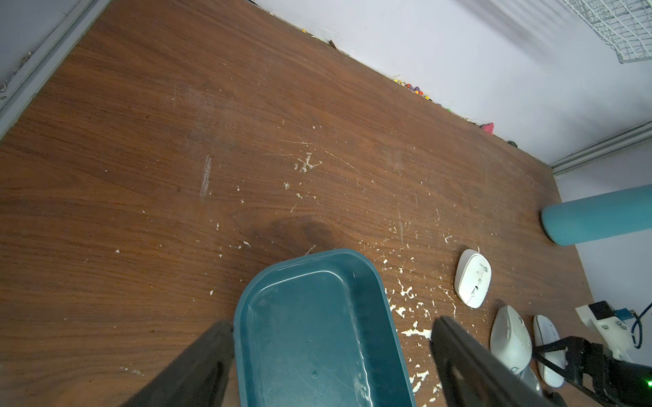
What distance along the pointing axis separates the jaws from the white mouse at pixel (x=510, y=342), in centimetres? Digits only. 17.0
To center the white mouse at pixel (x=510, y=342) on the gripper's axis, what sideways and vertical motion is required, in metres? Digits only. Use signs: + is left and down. -0.296, 0.271
